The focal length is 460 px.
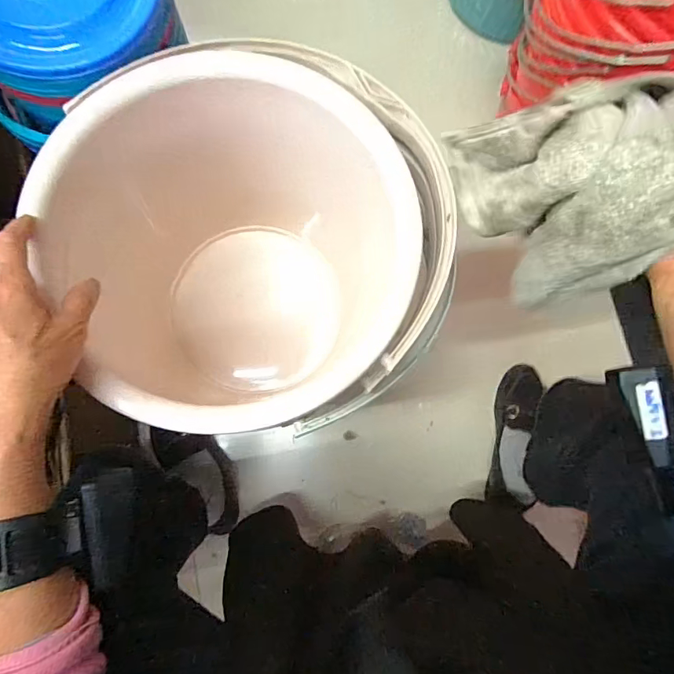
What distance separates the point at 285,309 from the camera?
647 millimetres

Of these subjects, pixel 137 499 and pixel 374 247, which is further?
pixel 374 247

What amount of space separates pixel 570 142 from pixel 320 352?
1.316 feet

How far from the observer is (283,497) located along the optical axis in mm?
766

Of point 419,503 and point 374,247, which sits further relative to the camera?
point 419,503

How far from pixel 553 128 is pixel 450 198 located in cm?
9.9

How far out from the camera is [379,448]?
86.1cm

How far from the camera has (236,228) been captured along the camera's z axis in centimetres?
60.0

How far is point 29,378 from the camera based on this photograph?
266mm

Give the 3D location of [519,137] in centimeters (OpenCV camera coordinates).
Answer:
(14.4, -15.8, 37.0)

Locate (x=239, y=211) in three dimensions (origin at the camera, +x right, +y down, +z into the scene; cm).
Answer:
(-12.6, -16.1, 58.9)

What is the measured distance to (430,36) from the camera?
1002mm

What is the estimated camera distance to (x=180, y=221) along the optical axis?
22.24 inches

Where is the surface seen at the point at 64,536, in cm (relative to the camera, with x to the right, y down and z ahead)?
(-16.4, 12.0, 27.4)

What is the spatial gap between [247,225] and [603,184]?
1.360 ft

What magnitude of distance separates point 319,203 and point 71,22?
12.38 inches

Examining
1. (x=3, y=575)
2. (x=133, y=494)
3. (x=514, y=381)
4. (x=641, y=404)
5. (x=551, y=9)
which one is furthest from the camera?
(x=514, y=381)

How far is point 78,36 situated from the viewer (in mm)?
452

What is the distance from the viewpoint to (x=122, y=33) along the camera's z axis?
45.9 cm

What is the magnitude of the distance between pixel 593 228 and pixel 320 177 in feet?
1.12

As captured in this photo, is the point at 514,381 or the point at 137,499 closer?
the point at 137,499

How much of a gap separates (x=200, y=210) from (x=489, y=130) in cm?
34.9

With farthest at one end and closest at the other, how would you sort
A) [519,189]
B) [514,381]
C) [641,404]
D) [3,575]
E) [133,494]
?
[514,381], [133,494], [519,189], [641,404], [3,575]
